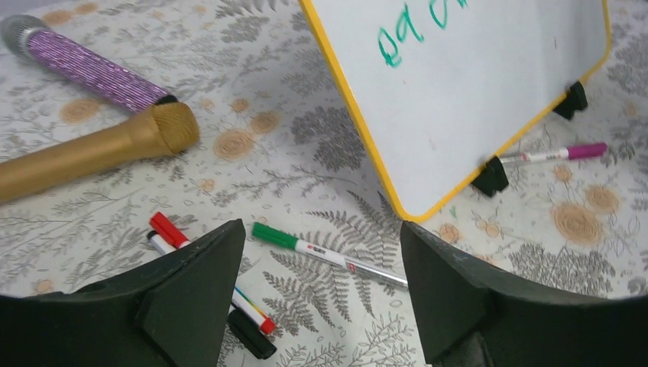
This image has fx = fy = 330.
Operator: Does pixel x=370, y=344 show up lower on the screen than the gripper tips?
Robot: yes
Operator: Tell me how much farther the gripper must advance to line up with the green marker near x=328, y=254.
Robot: 1.9 inches
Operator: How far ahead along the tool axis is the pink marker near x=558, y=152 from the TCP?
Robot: 5.9 inches
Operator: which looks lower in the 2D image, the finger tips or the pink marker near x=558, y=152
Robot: the finger tips
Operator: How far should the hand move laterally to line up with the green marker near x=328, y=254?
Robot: right: 0.2 inches
